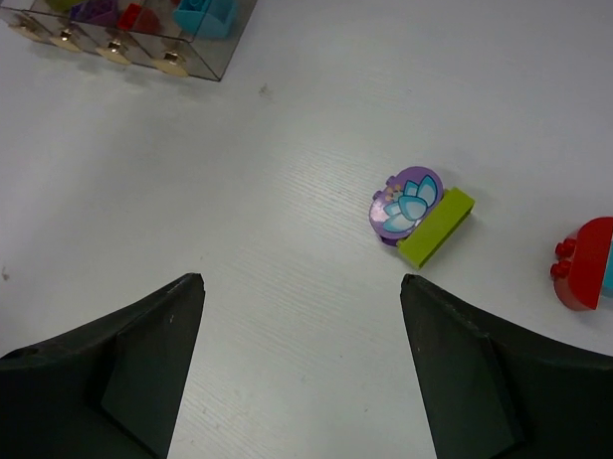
Say which is more distant from the camera: the surface at 529,436 or the surface at 403,212. Reply in plain English.
Answer:
Ranking the surface at 529,436 and the surface at 403,212 by depth, the farther comes out as the surface at 403,212.
How far does the camera sit from the surface at 215,306 (centimetres)? Reply in plain English.
Answer:
As far as I can tell, the surface at 215,306 is 35.3 cm from the camera.
Compute the depth of the surface at 491,232 in camera coordinates. (in centimetres) Reply in plain English.
Answer:
Looking through the camera, the surface at 491,232 is about 30.4 cm away.
How much farther than the surface at 422,324 is the surface at 532,43 from the camera (centimetres)? Reply in plain English.
Answer:
The depth offset of the surface at 532,43 relative to the surface at 422,324 is 20.9 cm.
Depth estimate for the surface at 510,152, please. (in centimetres) Reply in plain English.
Answer:
The image puts the surface at 510,152 at a depth of 31.5 cm.
how far is it the surface at 422,324 to the surface at 510,152
(in centimetres) Reply in plain English.
Answer:
The distance separating the surface at 422,324 and the surface at 510,152 is roughly 24.9 cm.
